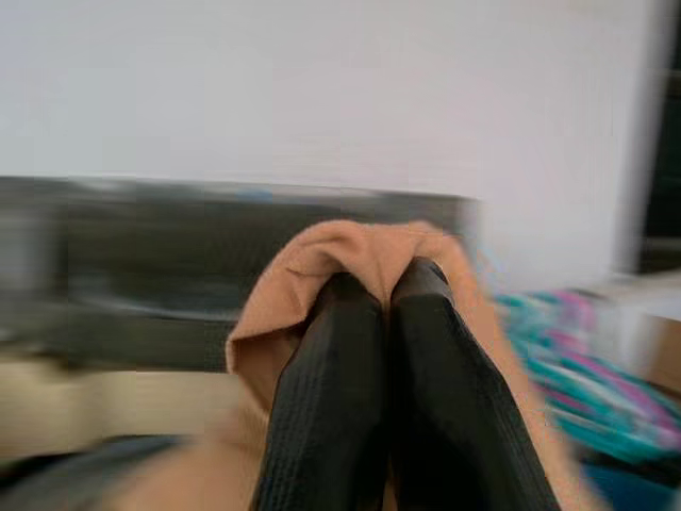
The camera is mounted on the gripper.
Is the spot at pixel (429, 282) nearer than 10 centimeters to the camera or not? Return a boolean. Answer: True
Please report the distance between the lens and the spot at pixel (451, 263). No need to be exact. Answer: The depth is 10 centimeters.
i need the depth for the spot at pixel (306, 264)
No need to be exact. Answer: It's about 8 centimeters away.
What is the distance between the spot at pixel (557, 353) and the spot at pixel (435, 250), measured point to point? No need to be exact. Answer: 48 centimeters
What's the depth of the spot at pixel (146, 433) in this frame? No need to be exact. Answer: 41 centimeters, roughly.
